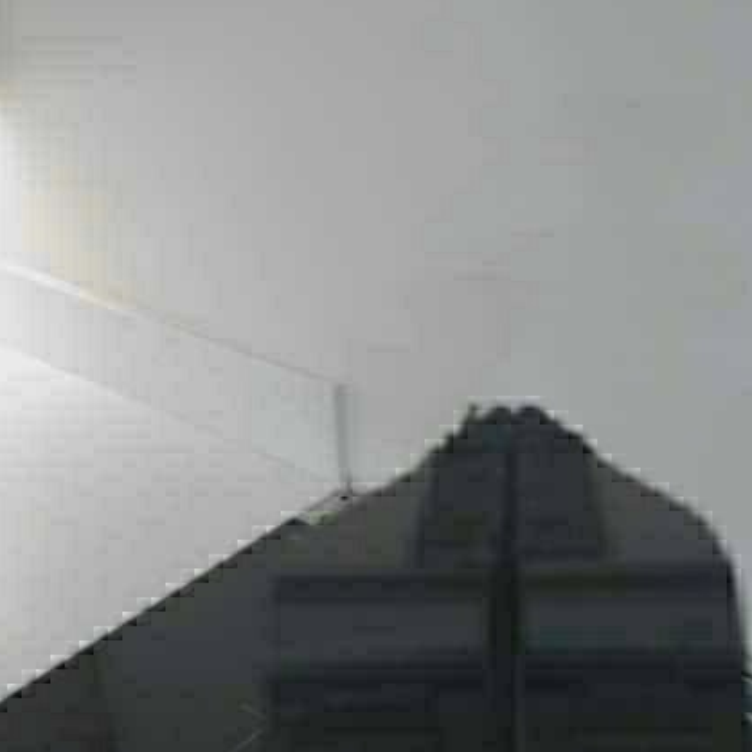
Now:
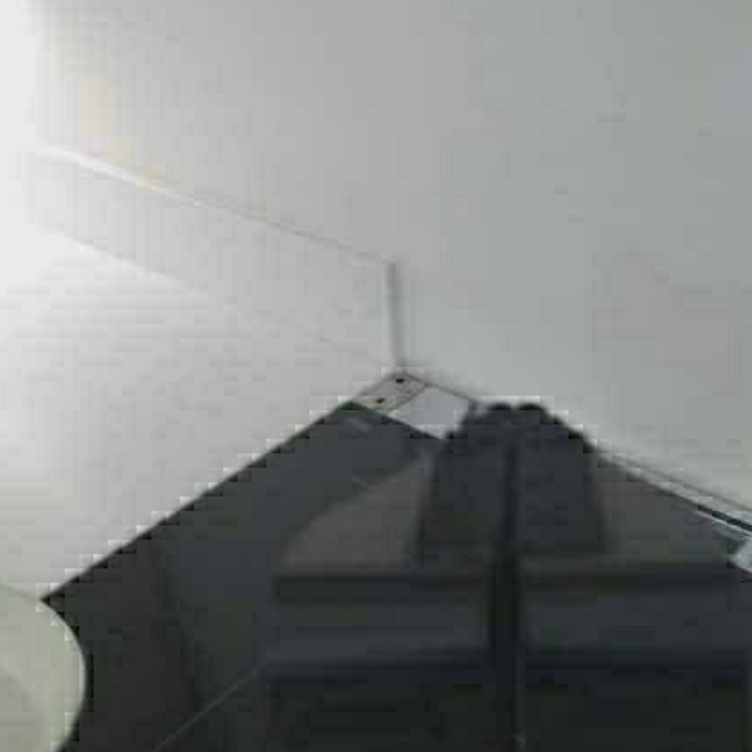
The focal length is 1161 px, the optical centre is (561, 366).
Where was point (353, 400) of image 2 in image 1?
[296, 515]
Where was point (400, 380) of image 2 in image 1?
[344, 497]
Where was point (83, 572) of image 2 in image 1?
[25, 687]
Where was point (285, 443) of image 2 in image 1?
[228, 559]
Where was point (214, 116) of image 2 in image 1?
[170, 239]
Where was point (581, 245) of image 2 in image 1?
[518, 371]
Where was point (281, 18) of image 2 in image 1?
[237, 151]
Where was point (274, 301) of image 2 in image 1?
[221, 417]
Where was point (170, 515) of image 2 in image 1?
[112, 630]
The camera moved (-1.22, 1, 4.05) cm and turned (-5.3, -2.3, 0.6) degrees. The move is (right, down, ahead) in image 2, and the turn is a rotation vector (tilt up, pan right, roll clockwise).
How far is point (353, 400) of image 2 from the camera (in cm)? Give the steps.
Match in image 1: (296, 515)
Lens distortion: small
With the camera's turn undone = (296, 515) rotated by (5.3, 2.3, -0.6) degrees = (347, 408)
Disparity in y = 408 − 400 = 8 px, too small to triangulate
Depth by eye ≈ 98.6 cm
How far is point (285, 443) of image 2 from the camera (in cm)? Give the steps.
Match in image 1: (228, 559)
Lens distortion: small
With the camera's turn undone = (228, 559) rotated by (5.3, 2.3, -0.6) degrees = (283, 452)
Disparity in y = 452 − 443 = 9 px, too small to triangulate
Depth by eye ≈ 92.6 cm
